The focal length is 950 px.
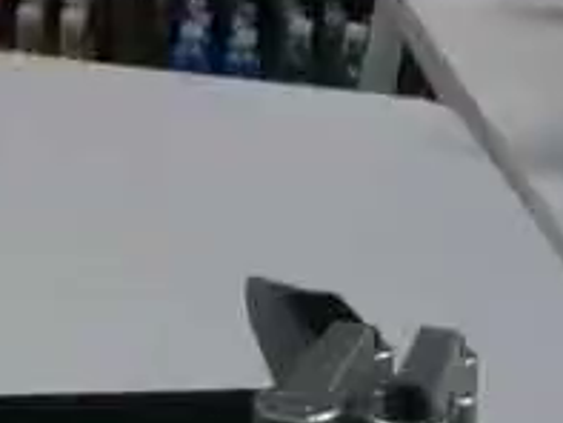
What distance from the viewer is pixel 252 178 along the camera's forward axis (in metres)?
0.572

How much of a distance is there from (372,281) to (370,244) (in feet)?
0.119

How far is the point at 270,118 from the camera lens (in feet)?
2.149

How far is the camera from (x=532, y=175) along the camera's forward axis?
25.47 inches

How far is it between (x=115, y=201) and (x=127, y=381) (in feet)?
0.484

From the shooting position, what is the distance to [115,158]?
0.560 meters

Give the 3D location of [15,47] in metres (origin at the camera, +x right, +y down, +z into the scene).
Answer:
(-0.408, -0.252, 1.413)

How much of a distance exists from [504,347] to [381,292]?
0.190ft

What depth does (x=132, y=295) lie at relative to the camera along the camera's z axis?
0.444 metres

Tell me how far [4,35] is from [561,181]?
3.268 feet

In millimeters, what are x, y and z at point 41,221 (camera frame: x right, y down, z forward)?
(-124, 6, 482)

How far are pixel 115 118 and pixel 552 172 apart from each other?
279mm

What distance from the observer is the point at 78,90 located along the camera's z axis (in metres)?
0.635

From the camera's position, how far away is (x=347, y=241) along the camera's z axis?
0.530 m

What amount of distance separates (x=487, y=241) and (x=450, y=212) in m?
0.029

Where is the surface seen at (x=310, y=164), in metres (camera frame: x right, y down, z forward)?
(0.015, -0.029, 0.603)

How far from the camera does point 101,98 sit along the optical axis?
632mm

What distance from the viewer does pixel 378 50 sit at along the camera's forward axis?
127.7 centimetres
